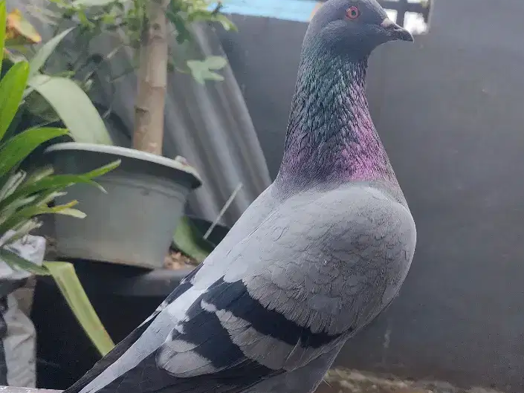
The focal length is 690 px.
By my estimate, the green leafy plant at x=144, y=10 is 1.2 meters from the camera.
